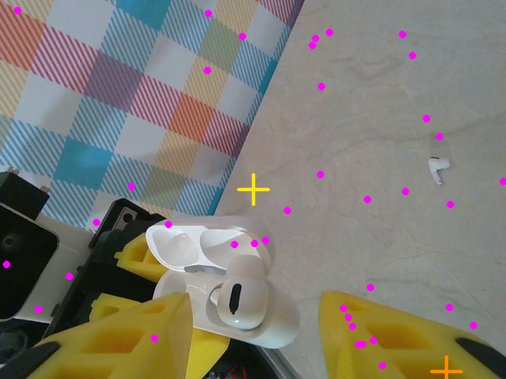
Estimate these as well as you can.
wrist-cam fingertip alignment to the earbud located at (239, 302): 0.005 m left, 0.002 m up
